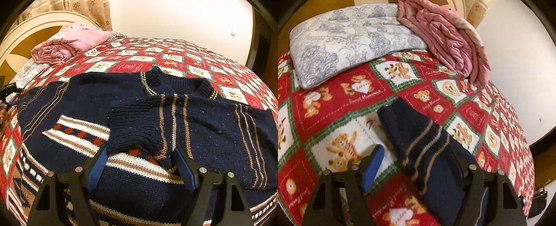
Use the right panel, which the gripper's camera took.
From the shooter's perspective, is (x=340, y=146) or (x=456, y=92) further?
(x=456, y=92)

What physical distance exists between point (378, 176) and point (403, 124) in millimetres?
69

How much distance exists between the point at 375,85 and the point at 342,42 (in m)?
0.10

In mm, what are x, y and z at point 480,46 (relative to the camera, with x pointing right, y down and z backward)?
(224, -243, -245)

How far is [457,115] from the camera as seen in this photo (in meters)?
0.20

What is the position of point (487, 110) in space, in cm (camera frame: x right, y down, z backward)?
(22.3, -2.5, -26.5)

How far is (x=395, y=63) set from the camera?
0.20 m

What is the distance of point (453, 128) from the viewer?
0.600 ft

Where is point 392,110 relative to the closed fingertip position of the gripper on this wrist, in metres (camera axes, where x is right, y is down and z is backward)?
(-0.028, -0.045, -0.006)

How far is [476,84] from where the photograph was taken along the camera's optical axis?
360mm

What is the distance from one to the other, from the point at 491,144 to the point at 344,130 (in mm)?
303

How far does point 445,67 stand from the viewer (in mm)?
309

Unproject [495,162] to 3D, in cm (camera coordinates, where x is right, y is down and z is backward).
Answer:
(20.1, 10.9, -18.9)

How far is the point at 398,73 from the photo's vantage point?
0.639 ft

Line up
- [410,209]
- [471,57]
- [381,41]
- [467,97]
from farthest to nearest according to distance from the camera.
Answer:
[471,57] → [467,97] → [381,41] → [410,209]

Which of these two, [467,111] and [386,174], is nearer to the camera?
[386,174]

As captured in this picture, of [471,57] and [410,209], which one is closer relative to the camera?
[410,209]

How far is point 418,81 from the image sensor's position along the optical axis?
0.21 metres

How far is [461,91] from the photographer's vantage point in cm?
26.6

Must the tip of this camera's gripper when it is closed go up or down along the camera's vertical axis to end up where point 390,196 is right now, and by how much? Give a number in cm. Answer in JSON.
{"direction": "down", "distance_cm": 4.6}

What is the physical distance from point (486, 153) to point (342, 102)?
0.29 m

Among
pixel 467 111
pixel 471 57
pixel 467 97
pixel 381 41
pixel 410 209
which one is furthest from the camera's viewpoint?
pixel 471 57

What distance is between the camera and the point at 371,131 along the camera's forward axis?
0.12 m

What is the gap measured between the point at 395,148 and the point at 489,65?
0.42 metres

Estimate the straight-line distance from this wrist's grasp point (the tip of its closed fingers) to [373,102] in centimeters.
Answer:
8.2

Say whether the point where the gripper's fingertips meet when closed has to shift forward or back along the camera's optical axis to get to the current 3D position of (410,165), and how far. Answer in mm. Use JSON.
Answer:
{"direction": "back", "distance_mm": 22}

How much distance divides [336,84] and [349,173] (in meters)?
0.13
